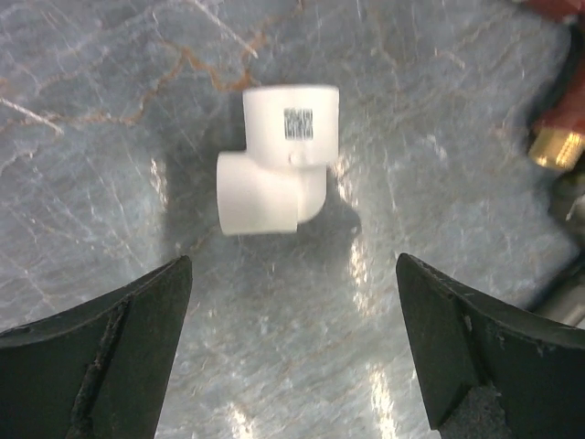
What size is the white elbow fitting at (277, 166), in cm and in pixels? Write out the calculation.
Physical size: about 5.6 cm
Edges: (277, 86), (277, 231)
Size in the image = 231 - 86 = 145 px
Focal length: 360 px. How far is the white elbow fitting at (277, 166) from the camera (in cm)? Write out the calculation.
Depth = focal length * physical size / size in the image = 360 * 5.6 / 145 = 13.9 cm
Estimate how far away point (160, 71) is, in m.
0.150
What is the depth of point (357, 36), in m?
0.157
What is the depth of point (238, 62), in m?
0.153
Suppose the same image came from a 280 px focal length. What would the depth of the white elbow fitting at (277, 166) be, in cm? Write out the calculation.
Depth = focal length * physical size / size in the image = 280 * 5.6 / 145 = 10.8 cm
